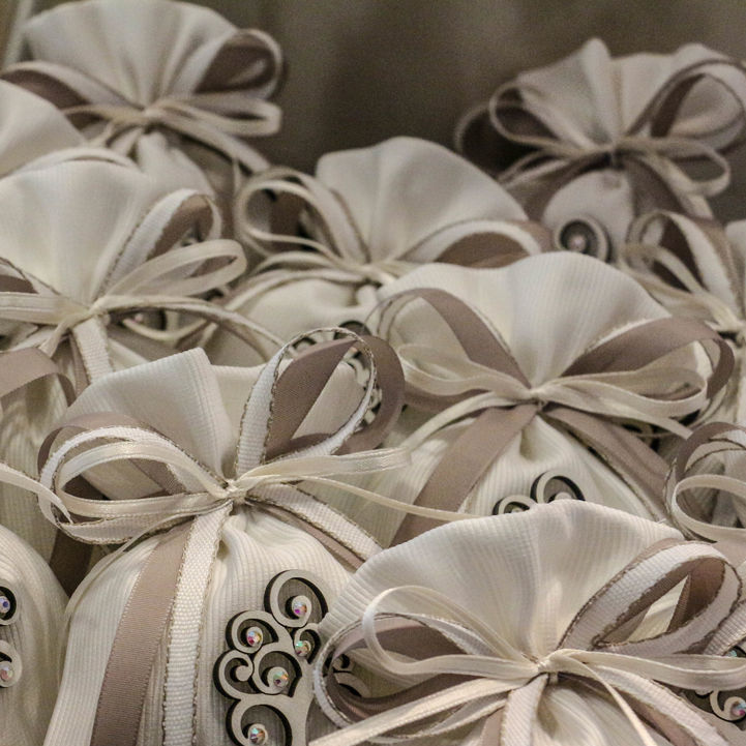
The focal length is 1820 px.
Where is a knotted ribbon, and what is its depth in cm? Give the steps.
Position in the image: (194, 519)
Endpoints: (90, 742), (340, 333)
Apparent size = sqrt((340 - 90)^2 + (742 - 333)^2) = 479 px
Physical size: about 11.1 cm
Depth = focal length * physical size / apparent size = 1820 * 11.1 / 479 = 42.2 cm
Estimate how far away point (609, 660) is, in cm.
38.7
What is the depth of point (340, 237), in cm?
53.9
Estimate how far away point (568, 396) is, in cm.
45.9
